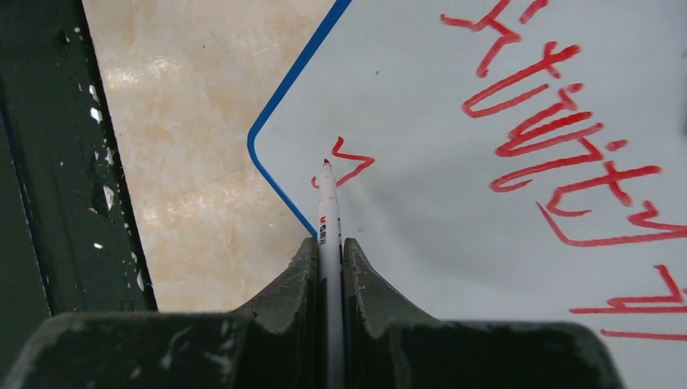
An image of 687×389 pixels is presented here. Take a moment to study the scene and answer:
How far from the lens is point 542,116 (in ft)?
0.440

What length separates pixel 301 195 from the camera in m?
0.231

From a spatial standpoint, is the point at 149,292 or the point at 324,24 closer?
the point at 324,24

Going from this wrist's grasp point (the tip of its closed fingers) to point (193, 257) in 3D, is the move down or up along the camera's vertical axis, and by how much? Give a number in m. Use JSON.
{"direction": "down", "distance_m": 0.024}

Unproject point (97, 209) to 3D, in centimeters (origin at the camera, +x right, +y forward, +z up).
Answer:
(-17.8, 25.1, -0.9)

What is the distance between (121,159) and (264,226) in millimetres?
116

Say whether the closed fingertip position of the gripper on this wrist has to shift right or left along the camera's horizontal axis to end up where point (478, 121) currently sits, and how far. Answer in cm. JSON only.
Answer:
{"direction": "right", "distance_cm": 6.1}

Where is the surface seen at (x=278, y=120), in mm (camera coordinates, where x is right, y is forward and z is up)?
(-39, 210, 46)

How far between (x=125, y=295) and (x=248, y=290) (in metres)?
0.087

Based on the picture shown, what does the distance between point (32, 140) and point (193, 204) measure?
0.119m

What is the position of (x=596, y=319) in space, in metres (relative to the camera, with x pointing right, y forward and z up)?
(0.118, 0.162, -0.057)

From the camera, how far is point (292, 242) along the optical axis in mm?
266

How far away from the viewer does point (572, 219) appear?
0.480 ft

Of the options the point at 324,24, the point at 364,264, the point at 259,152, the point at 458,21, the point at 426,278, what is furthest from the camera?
the point at 259,152

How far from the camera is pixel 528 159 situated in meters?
0.144

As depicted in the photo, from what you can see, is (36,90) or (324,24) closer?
(324,24)

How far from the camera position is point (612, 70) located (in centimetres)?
11.7

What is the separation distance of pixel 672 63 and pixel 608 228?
64 mm

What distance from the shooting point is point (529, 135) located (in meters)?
0.140

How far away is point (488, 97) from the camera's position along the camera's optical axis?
14.1 centimetres

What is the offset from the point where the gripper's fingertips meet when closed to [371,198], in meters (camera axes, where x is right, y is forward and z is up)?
(0.020, 0.051, 0.019)

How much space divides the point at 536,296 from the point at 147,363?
0.185 meters

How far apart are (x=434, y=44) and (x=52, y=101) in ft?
0.883

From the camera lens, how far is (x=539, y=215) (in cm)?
15.3

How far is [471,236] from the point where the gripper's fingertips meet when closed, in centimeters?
7.4

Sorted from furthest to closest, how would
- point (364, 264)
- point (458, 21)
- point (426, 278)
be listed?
1. point (426, 278)
2. point (458, 21)
3. point (364, 264)

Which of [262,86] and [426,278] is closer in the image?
[426,278]
